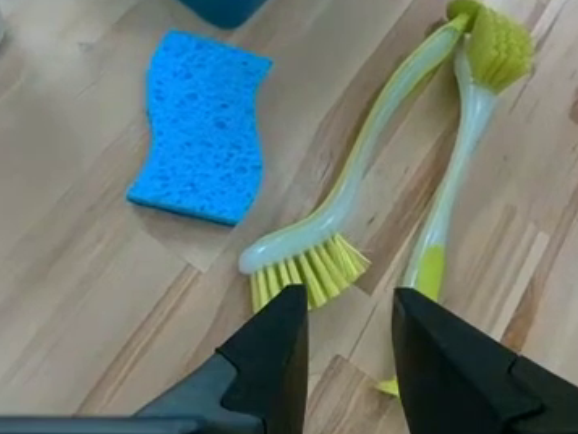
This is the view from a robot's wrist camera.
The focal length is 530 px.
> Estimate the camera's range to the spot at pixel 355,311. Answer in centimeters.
31.3 cm
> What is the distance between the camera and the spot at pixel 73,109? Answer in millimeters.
303 mm
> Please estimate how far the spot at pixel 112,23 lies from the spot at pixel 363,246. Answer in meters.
0.204 m
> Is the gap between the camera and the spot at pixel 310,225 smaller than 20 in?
Yes
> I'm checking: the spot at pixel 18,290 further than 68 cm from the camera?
No
